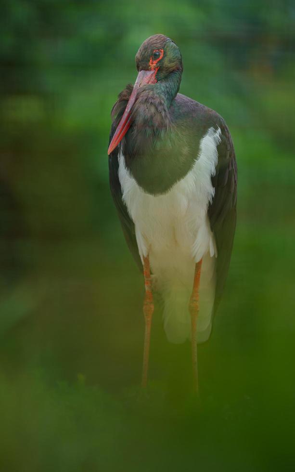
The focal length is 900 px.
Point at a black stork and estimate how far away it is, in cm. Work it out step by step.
Location: (173, 195)
Edges: (153, 36), (197, 388)
Span in pixels = √((197 − 153)² + (388 − 36)²) = 355 px
Actual span ≈ 91.0 cm
Distance = focal length × actual span ÷ span in pixels = 900 × 91.0 ÷ 355 = 230.7 cm
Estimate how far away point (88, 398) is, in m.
2.132
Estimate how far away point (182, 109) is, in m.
2.228
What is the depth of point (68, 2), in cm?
288.6
